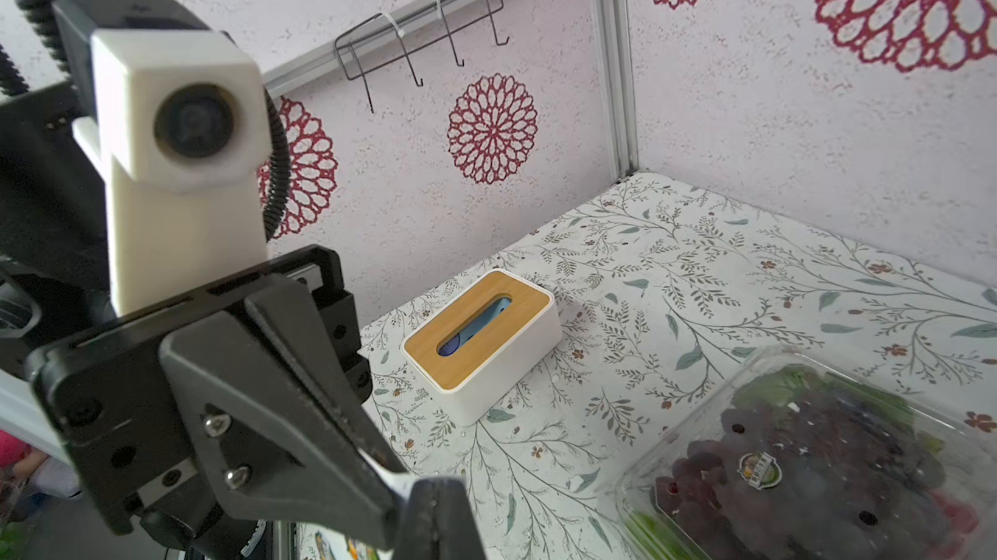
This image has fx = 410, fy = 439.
How far away is the sticker at column 761, row 472 from the hand's fingertips? [metres] Answer: 0.278
